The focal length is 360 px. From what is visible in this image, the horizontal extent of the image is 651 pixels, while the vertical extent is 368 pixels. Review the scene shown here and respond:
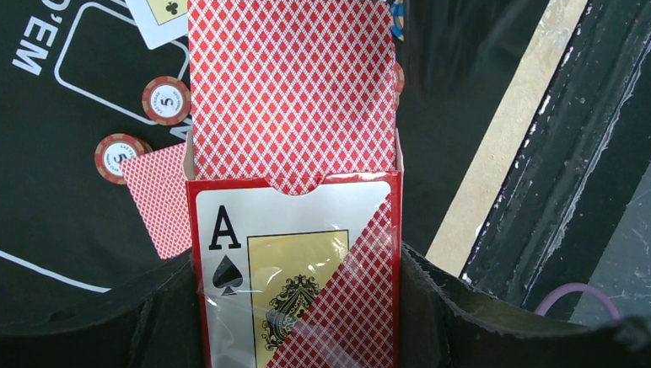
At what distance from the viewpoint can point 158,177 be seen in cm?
28.6

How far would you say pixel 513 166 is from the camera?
320 mm

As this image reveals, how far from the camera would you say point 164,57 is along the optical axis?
0.964ft

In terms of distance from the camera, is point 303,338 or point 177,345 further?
point 303,338

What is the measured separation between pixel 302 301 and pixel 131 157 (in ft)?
0.76

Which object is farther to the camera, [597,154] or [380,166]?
[597,154]

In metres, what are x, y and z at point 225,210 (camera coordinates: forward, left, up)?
(0.106, 0.029, -0.008)

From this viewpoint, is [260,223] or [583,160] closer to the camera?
[260,223]

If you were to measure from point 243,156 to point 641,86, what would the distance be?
1.227ft

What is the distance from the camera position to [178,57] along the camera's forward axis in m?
0.29

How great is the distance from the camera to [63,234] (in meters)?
0.30

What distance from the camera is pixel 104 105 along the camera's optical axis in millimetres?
294

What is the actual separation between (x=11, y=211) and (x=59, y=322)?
31.4cm

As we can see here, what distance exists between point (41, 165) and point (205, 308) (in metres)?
0.30

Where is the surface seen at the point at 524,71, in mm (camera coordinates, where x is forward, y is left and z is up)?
(314, -174, 99)

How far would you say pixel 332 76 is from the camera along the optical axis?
0.11 meters

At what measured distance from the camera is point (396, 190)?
0.11 meters

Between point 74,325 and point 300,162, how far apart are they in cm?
6.9

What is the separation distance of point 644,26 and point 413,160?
0.23m

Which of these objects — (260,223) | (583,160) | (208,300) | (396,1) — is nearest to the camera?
(208,300)

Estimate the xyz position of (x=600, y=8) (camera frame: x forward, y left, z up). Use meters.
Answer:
(0.312, -0.239, 0.152)

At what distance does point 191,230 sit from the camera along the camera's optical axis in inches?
4.14

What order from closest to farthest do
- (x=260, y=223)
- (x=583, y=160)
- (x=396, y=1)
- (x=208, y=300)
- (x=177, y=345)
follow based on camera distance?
(x=177, y=345)
(x=208, y=300)
(x=260, y=223)
(x=396, y=1)
(x=583, y=160)
